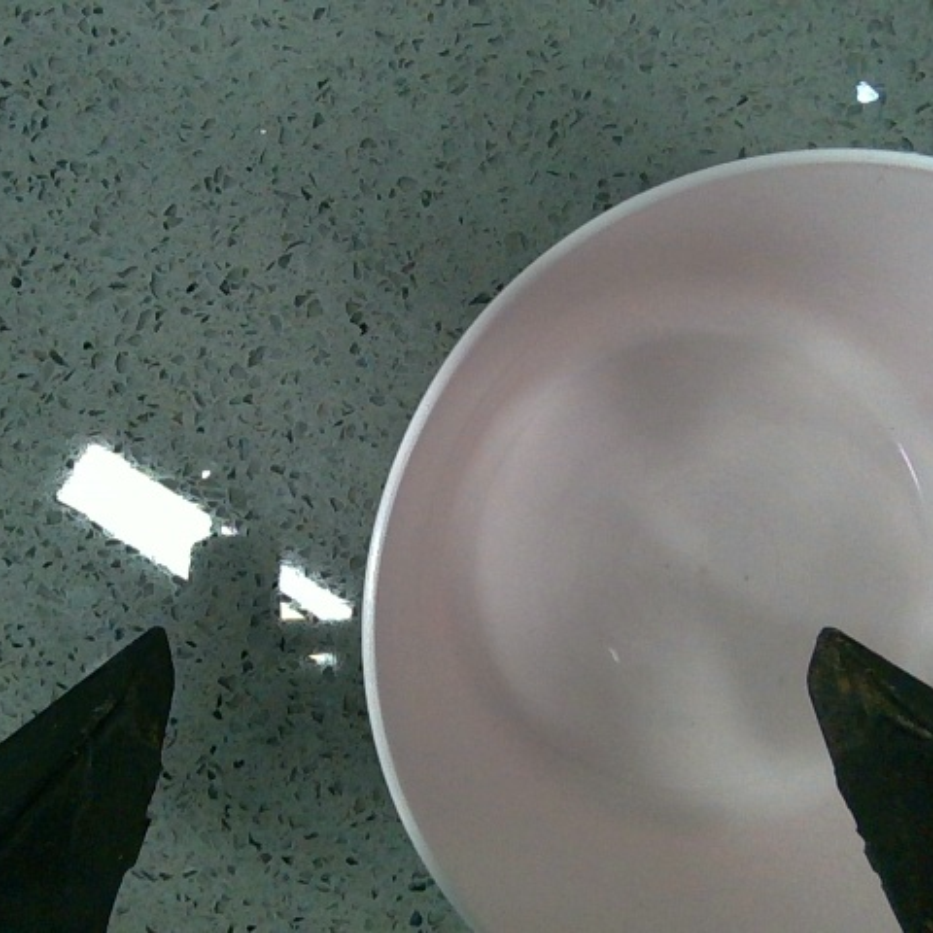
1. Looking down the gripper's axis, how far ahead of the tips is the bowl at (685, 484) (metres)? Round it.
0.04 metres.
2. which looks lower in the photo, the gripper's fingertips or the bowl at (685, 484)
The gripper's fingertips.
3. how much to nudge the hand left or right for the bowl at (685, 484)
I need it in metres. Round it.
Right 0.04 metres.
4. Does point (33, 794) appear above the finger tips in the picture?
No.
